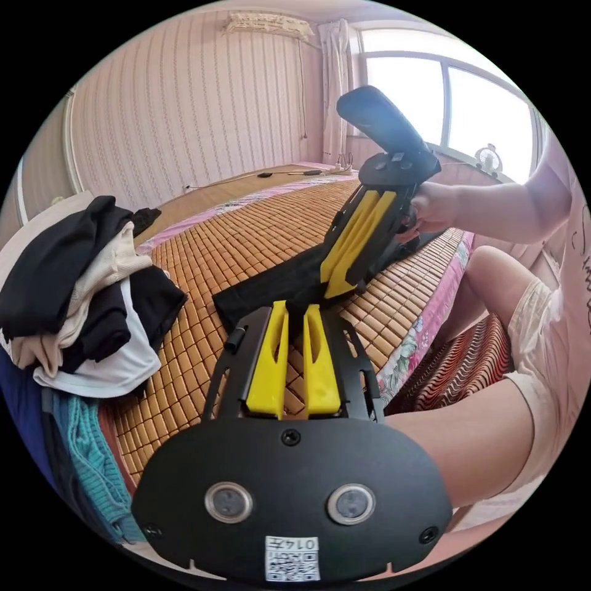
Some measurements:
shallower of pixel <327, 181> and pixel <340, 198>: pixel <340, 198>
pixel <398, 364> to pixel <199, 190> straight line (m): 1.926
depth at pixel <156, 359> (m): 0.234
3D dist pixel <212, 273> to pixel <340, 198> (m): 0.742
